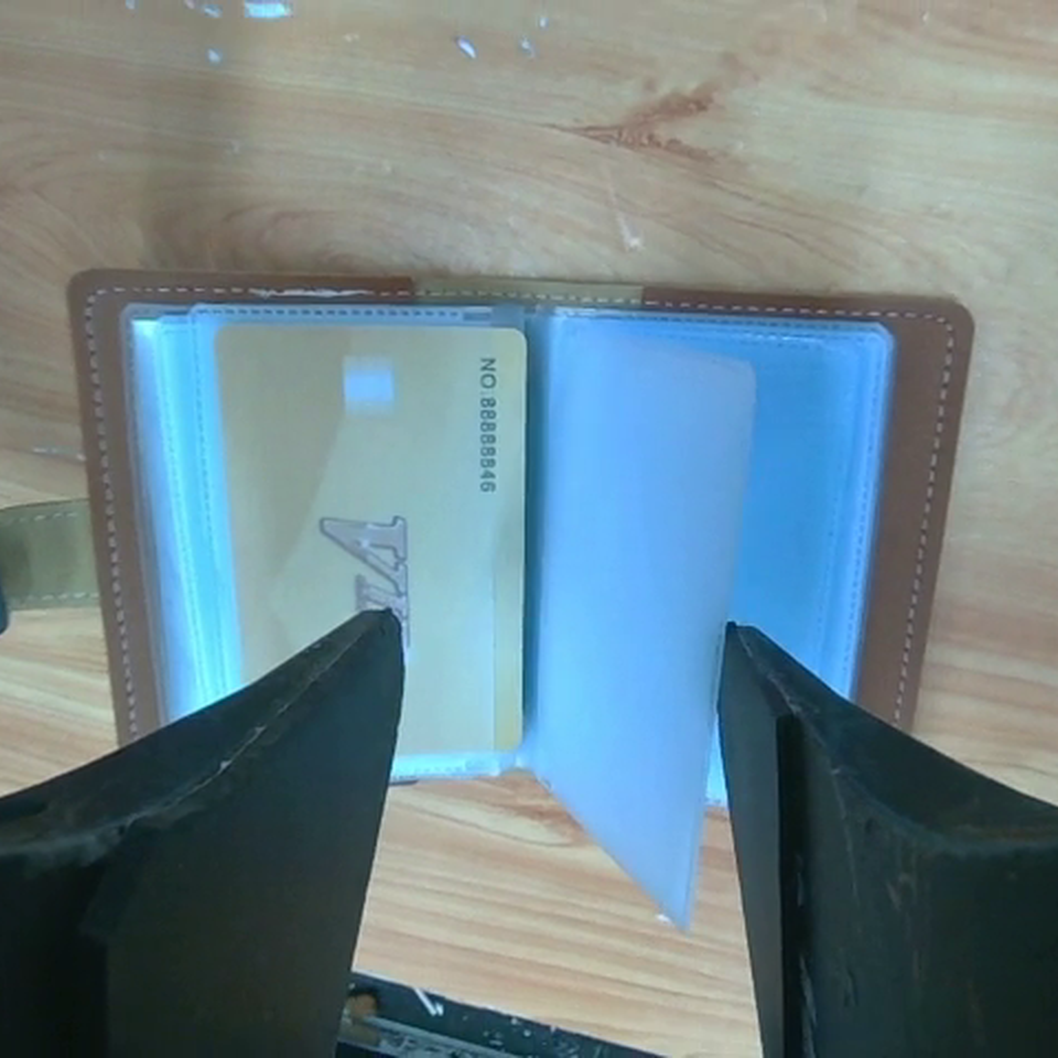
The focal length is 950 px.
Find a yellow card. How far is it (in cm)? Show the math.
Position in the image: (371, 413)
Opposite edges: (232, 538), (523, 542)
Size in the image = sqrt((523 - 232)^2 + (542 - 538)^2) = 291 px
Real size: about 5.3 cm
Depth = focal length * real size / size in the image = 950 * 5.3 / 291 = 17.3 cm
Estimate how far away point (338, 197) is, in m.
0.178
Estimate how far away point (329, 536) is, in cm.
17.4
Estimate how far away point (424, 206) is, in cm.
17.6
